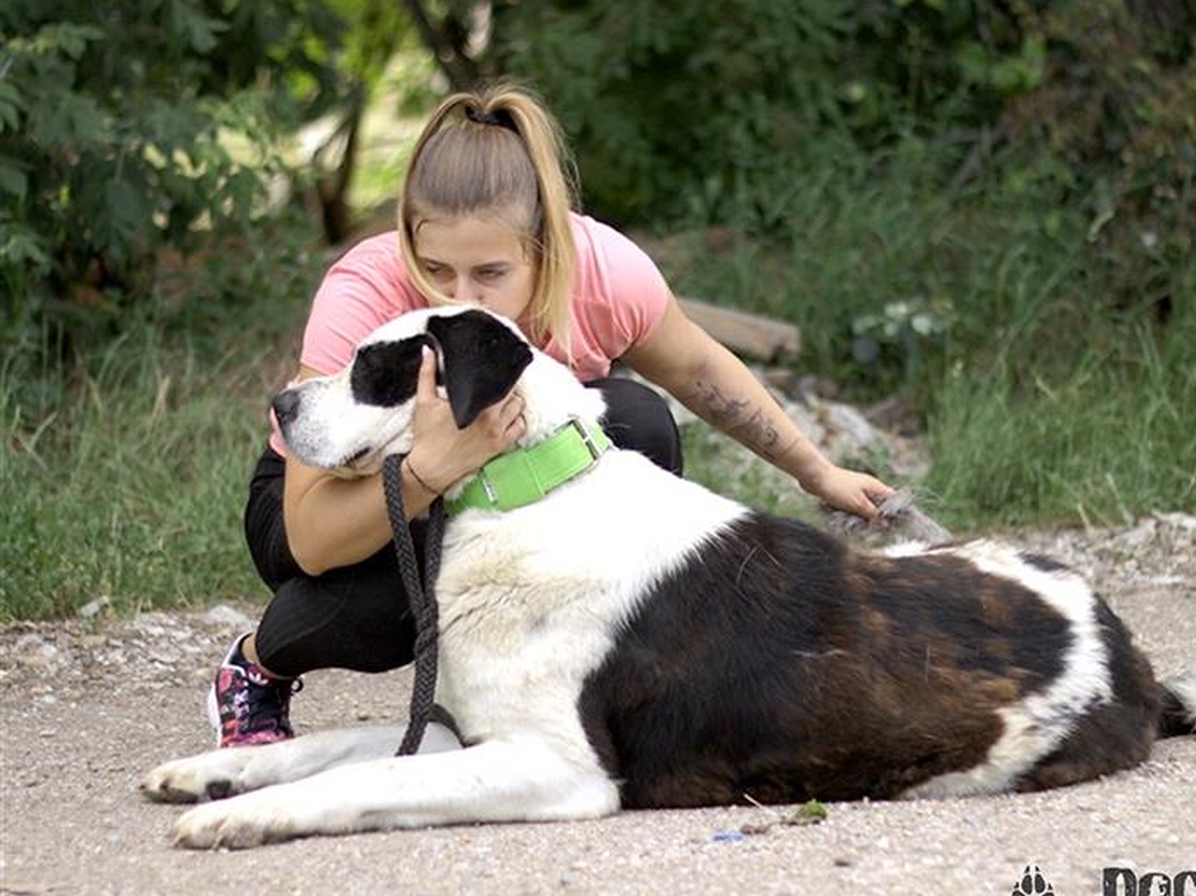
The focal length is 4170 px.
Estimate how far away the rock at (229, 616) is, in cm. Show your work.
Opposite edges: (199, 614), (253, 622)
Physical size: about 15.7 cm
Apparent size = sqrt((253 - 199)^2 + (622 - 614)^2) = 55 px
Distance = focal length * physical size / apparent size = 4170 * 15.7 / 55 = 1190.3 cm
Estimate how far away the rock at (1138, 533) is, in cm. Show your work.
Opposite edges: (1112, 547), (1159, 523)
Physical size: about 17.7 cm
Apparent size = sqrt((1159 - 1112)^2 + (547 - 523)^2) = 53 px
Distance = focal length * physical size / apparent size = 4170 * 17.7 / 53 = 1392.6 cm
